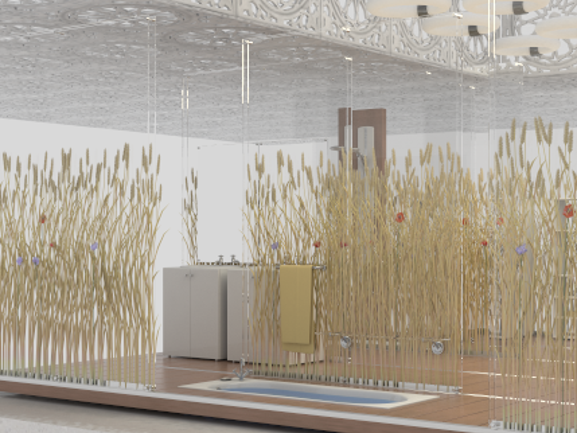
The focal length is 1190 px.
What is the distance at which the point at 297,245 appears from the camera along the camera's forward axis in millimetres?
8981

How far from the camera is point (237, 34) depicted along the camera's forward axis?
401 inches

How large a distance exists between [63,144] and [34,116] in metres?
0.39

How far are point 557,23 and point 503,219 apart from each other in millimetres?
1092

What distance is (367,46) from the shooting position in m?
8.67

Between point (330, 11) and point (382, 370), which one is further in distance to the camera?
point (330, 11)

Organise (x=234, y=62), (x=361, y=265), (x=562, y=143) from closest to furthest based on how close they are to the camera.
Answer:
(x=562, y=143)
(x=361, y=265)
(x=234, y=62)

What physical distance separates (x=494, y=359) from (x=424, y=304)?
5.46ft

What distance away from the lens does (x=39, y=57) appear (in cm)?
879

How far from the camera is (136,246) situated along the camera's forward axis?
8.23m

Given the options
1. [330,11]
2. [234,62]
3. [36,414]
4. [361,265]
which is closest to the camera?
[36,414]

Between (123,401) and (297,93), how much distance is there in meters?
2.63

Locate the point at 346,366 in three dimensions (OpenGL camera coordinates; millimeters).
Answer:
(415, -1092, -8734)

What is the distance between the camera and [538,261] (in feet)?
21.7

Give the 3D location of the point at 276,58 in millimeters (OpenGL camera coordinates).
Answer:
(-97, 1199, -9116)

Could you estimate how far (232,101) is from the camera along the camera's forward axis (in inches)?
429

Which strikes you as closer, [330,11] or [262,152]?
[262,152]

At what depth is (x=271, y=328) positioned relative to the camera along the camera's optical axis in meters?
9.11

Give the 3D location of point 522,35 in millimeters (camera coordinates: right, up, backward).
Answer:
(1268, 986, -6685)

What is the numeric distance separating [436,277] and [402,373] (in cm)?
72

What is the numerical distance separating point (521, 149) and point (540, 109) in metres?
0.24

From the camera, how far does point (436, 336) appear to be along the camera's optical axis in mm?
8336

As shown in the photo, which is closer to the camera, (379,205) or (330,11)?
(379,205)
